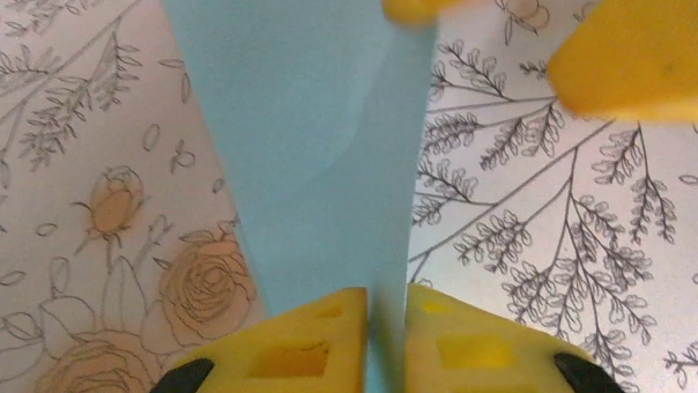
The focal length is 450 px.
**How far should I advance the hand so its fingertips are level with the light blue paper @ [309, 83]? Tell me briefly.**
The approach-axis offset between the TCP and the light blue paper @ [309, 83] is 5.8 cm.

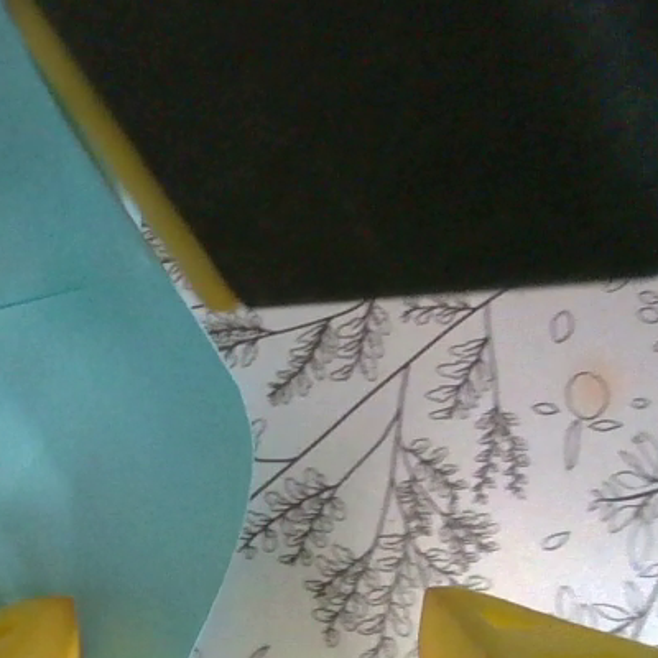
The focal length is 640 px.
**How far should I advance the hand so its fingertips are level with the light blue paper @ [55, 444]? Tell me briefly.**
The approach-axis offset between the TCP and the light blue paper @ [55, 444] is 1.8 cm.

